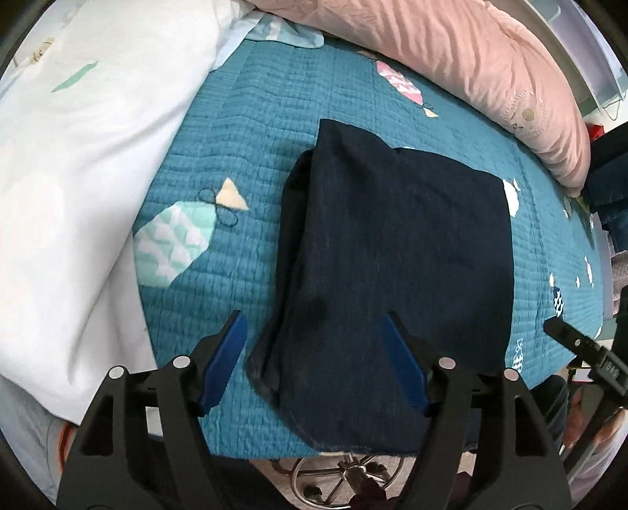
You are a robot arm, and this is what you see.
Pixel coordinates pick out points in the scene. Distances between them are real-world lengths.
I'm wondering how far pixel (x=205, y=150) is from pixel (x=273, y=455). Tell me briefly.
Close to 30.4cm.
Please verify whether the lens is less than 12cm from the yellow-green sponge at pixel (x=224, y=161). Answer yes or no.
I can't spot any yellow-green sponge.
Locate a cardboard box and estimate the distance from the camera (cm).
I can't tell, because I don't see any cardboard box.
I'd like the distance from the camera to the navy garment at pixel (x=392, y=251). Tell me briefly.
Approximately 20.1cm.
Need depth of pixel (x=361, y=334) from the camera. Tell me briefly.
18.0cm or so.
